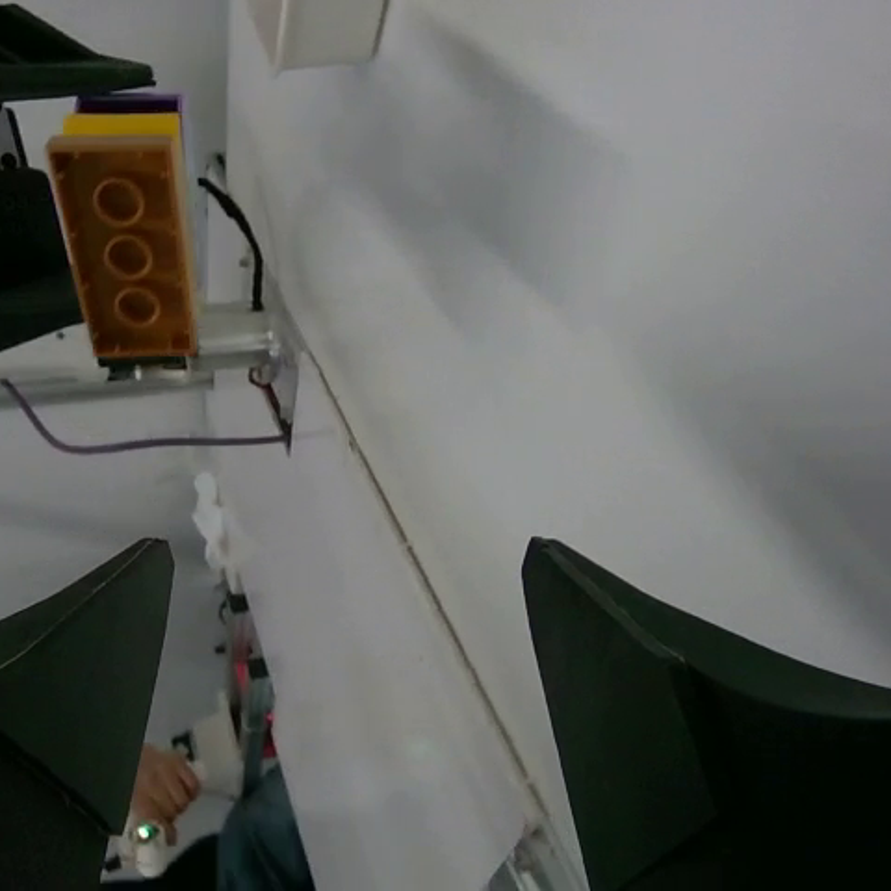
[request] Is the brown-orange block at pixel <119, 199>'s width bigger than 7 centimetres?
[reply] No.
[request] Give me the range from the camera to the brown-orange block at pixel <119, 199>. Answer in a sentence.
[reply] From the lens, the brown-orange block at pixel <119, 199> is about 19.5 centimetres away.
